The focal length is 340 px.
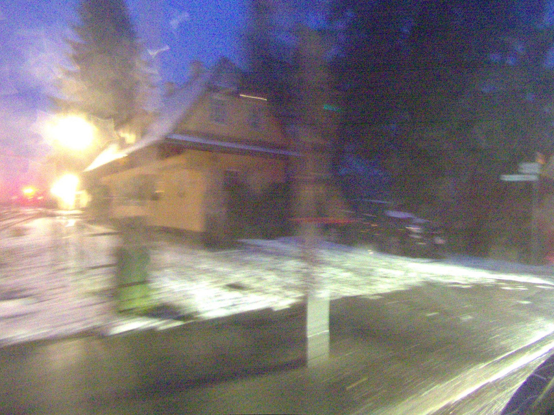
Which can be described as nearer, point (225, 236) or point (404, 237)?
point (404, 237)

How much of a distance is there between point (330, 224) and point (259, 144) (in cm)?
533

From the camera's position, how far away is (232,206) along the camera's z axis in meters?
12.5

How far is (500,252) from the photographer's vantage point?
11.3 metres

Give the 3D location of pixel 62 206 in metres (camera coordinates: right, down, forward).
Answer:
(-4.64, -0.01, 7.27)

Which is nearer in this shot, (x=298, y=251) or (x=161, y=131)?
(x=298, y=251)

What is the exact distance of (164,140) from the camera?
12.4 meters

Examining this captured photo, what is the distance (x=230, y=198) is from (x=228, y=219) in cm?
77

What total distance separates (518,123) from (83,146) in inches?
1639

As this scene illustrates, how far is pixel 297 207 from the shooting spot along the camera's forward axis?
14.2 metres

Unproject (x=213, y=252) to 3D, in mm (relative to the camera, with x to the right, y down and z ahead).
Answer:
(-1854, 1268, 10005)

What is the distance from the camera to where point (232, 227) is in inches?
491

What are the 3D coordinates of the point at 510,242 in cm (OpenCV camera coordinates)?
(722, 105, 1090)

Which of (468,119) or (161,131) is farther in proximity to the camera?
(161,131)

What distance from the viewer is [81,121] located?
3832cm

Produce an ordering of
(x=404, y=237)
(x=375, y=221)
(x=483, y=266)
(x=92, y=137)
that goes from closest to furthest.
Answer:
(x=483, y=266) < (x=404, y=237) < (x=375, y=221) < (x=92, y=137)

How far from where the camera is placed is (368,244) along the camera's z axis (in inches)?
480

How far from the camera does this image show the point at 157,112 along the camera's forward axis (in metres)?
4.56

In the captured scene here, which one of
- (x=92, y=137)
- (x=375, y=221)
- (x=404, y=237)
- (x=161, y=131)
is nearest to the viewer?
(x=404, y=237)

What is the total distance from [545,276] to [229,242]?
29.2 ft

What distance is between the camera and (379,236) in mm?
10863

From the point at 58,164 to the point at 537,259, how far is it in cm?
4485

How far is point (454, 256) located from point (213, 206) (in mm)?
8878
